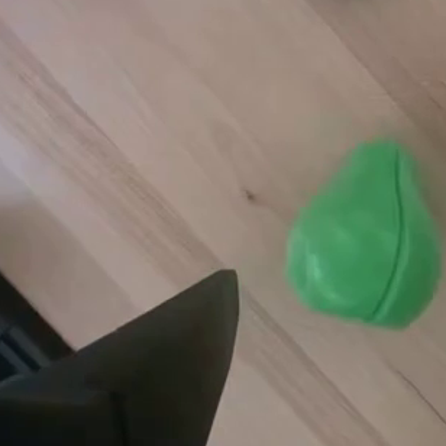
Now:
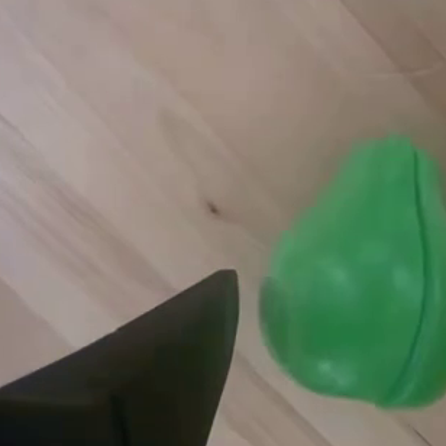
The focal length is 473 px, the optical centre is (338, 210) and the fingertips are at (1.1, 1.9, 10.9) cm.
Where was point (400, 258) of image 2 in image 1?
[383, 224]
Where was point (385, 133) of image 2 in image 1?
[376, 139]
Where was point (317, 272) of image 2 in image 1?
[326, 236]
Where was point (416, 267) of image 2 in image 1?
[394, 229]
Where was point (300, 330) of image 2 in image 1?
[314, 271]
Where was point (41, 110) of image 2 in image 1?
[126, 121]
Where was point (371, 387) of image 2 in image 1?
[359, 310]
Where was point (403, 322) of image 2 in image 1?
[382, 267]
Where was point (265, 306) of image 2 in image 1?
[287, 253]
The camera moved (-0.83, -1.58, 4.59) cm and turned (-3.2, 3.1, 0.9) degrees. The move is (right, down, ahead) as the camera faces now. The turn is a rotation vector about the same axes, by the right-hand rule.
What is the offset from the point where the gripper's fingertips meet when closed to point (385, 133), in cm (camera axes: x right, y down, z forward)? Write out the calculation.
In image 1: (376, 139)
Lens distortion: small
With the camera's turn undone = (376, 139) rotated by (3.2, -3.1, -0.9) degrees = (349, 112)
Disparity in x = 349 − 385 = -36 px
Pixels from centre = 349 − 338 = 11 px
Depth = (focal length × move right − pixels from centre × move ahead) / disparity = (473 × (-0.83) − 11 × 4.59) / (-36) = (-392.59 − 50.49) / (-36) = -443.08 / (-36) = 12.3 cm
Right of the camera = (x − centre x) × depth / focal length = (385 − 338) × 12.3 / 473 = 1.2 cm
Down from the camera = (y − centre y) × depth / focal length = (133 − 210) × 12.3 / 473 = -2.0 cm
Offset = (right, down, depth) − fingertips = (1.2, -2.0, 12.3) − (1.1, 1.9, 10.9) = (0.1, -3.9, 1.4) cm
Would closing now pinch that exact spot? no
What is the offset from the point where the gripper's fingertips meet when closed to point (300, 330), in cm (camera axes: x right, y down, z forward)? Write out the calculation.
In image 1: (314, 271)
Lens distortion: small
With the camera's turn undone = (314, 271) rotated by (3.2, -3.1, -0.9) degrees = (289, 245)
Disparity in y = 245 − 330 = -85 px
Pixels from centre = 245 − 210 = 35 px
Depth = (focal length × move down − pixels from centre × move ahead) / disparity = (473 × (-1.58) − 35 × 4.59) / (-85) = (-747.34 − 160.65) / (-85) = -907.99 / (-85) = 10.7 cm
Right of the camera = (x − centre x) × depth / focal length = (300 − 338) × 10.7 / 473 = -0.9 cm
Down from the camera = (y − centre y) × depth / focal length = (330 − 210) × 10.7 / 473 = 2.7 cm
Offset = (right, down, depth) − fingertips = (-0.9, 2.7, 10.7) − (1.1, 1.9, 10.9) = (-2.0, 0.8, -0.2) cm
Would closing now pinch that exact spot? yes
